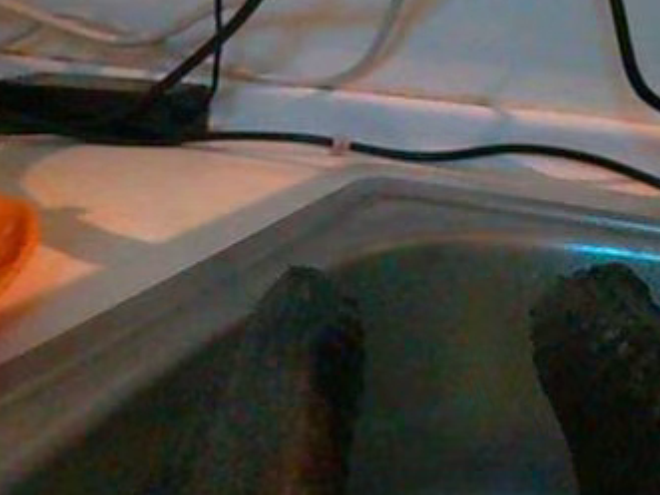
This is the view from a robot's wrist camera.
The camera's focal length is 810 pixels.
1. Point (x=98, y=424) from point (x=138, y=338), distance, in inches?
1.6 inches
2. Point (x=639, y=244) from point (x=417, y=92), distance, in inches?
7.2 inches
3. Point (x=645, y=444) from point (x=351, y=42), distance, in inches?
17.6 inches
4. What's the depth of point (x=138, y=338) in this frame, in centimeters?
26.2 centimeters
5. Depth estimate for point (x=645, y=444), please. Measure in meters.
0.069 meters
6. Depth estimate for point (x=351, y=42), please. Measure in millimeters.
491 millimeters
